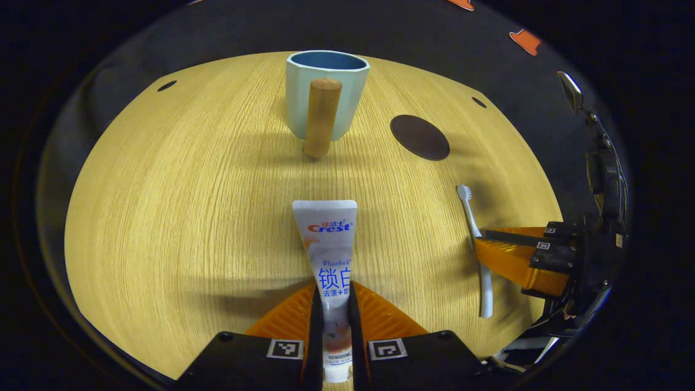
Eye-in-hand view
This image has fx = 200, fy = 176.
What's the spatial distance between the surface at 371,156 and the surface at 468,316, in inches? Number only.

9.4

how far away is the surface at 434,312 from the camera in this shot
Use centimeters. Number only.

14.8

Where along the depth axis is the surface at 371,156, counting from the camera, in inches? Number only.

8.6

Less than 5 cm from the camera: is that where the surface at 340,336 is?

no

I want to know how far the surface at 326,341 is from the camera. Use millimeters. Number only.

95

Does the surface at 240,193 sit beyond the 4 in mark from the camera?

yes

